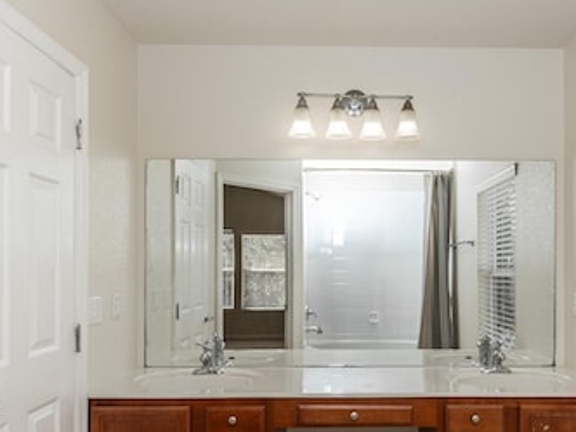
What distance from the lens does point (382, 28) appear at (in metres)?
2.85

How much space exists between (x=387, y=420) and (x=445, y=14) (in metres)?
1.77

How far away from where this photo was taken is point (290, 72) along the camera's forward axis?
3.12 m

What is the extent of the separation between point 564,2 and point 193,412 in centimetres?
229

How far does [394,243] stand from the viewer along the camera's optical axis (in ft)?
9.96

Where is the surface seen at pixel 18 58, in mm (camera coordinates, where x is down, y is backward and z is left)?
(-484, -2037, 834)

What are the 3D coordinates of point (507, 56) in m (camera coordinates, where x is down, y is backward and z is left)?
(-0.81, -3.05, -1.12)

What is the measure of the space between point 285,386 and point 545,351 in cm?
137

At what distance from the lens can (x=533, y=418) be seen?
229 centimetres

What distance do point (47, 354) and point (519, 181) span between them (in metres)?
2.28

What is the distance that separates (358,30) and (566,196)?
4.33ft

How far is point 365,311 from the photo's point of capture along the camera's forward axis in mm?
3019

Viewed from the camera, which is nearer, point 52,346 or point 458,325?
point 52,346

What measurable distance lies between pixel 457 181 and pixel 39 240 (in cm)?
194

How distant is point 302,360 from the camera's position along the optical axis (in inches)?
120

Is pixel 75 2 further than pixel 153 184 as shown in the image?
No

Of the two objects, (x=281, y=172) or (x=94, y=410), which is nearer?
(x=94, y=410)

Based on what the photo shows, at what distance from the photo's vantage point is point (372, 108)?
3.00m

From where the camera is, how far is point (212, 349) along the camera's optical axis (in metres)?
2.95

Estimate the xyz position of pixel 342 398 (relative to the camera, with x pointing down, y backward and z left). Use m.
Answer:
(0.75, -2.39, -0.23)

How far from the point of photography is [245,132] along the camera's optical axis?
10.3ft
